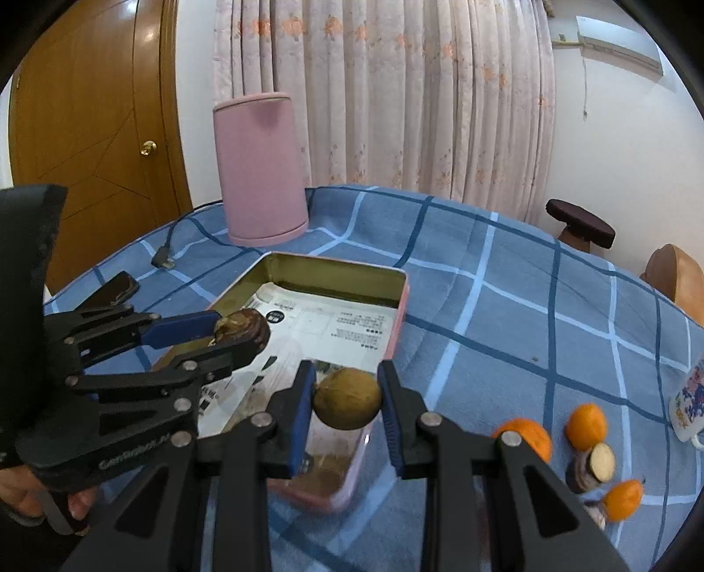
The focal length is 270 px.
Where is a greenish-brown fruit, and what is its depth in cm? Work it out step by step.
Pixel: (348, 398)
Opposite edges: (314, 392), (380, 405)
Span in pixels = sqrt((380 - 314)**2 + (405 - 392)**2) = 67 px
Physical span ~ 2.6 cm
Depth = focal length * physical span / span in pixels = 270 * 2.6 / 67 = 10.5 cm
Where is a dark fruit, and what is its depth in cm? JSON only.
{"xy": [244, 330], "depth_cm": 15.7}
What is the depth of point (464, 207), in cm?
35.4
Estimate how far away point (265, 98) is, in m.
0.27
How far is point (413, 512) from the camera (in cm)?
12.0
